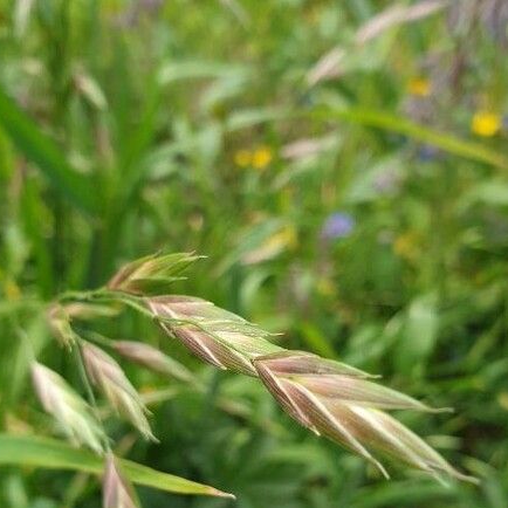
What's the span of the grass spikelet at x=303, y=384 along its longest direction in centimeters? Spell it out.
Five centimetres.
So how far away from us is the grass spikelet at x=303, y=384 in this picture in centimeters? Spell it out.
Eighteen centimetres.
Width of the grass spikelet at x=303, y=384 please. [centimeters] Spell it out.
One centimetre.
